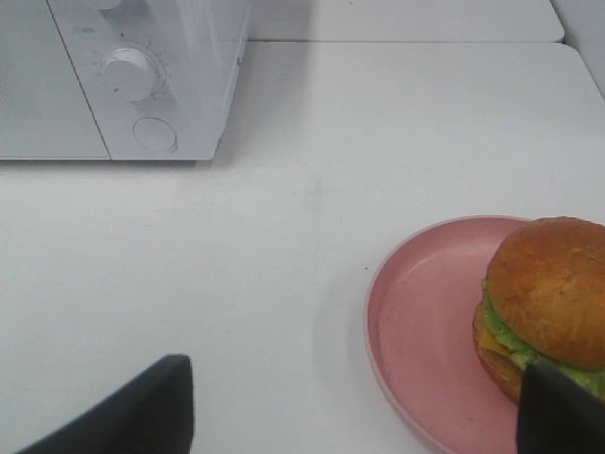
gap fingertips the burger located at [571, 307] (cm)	23.4
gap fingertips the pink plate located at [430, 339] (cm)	28.8
